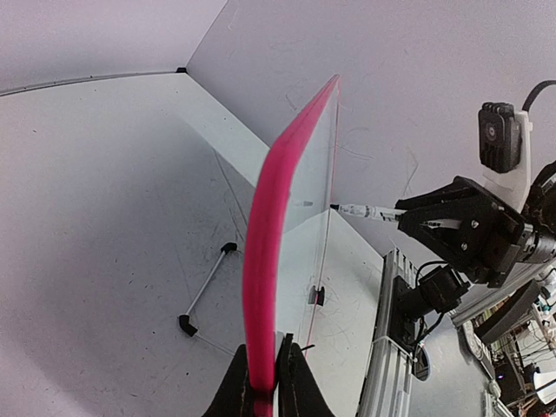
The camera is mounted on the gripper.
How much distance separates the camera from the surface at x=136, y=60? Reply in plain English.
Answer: Seen from the camera, the surface at x=136, y=60 lies at a depth of 582 millimetres.
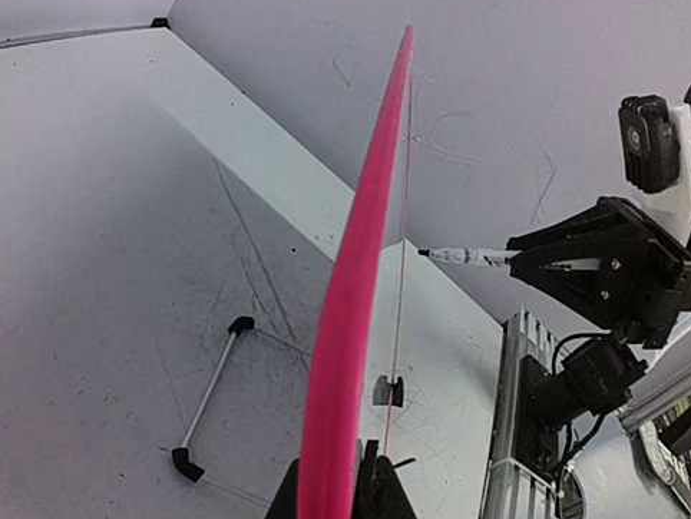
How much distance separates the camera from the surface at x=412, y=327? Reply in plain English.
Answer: Seen from the camera, the surface at x=412, y=327 lies at a depth of 569 millimetres.
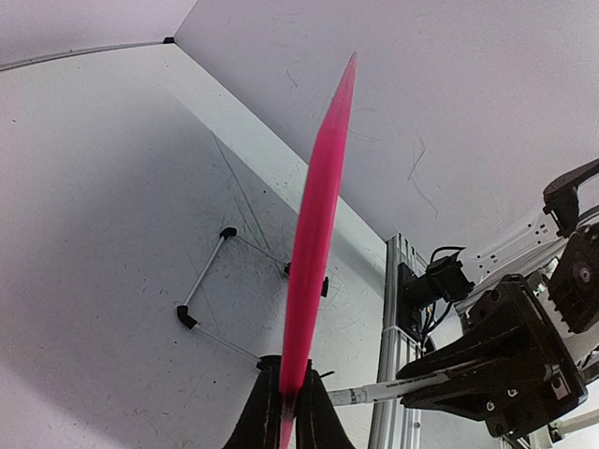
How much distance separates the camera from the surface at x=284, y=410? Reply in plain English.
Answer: Seen from the camera, the surface at x=284, y=410 lies at a depth of 76 millimetres.
